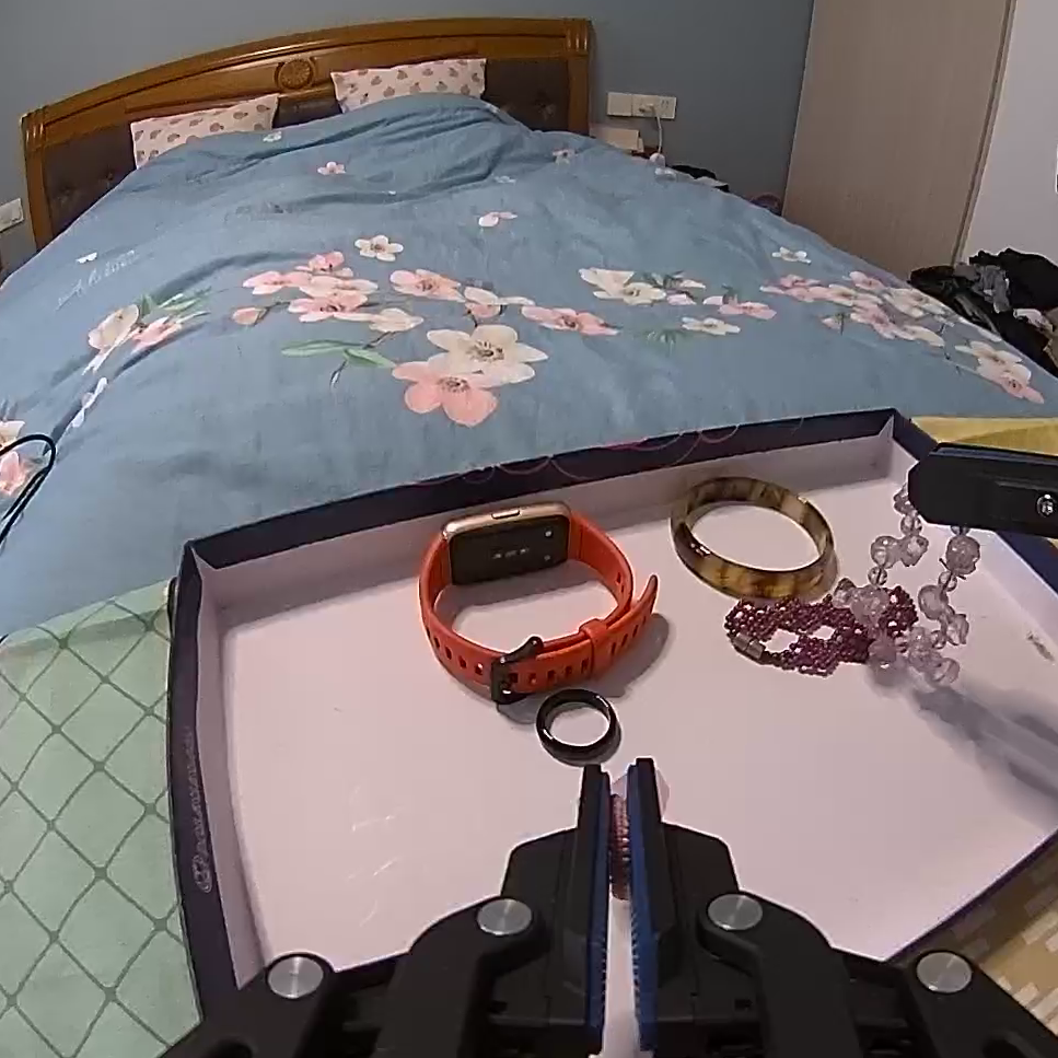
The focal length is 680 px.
Which side of centre, left or right, is the only one the part of the shallow white-lined box tray at 352,795 is absent from? Answer: right
With 12 o'clock as straight ahead, which is closer to the direction of the shallow white-lined box tray at 352,795 for a viewer at the camera looking where it looks: 9 o'clock or 3 o'clock? Answer: 9 o'clock
